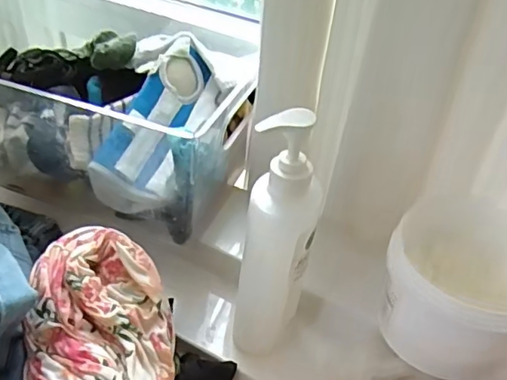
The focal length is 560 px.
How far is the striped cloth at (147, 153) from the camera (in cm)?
57.7
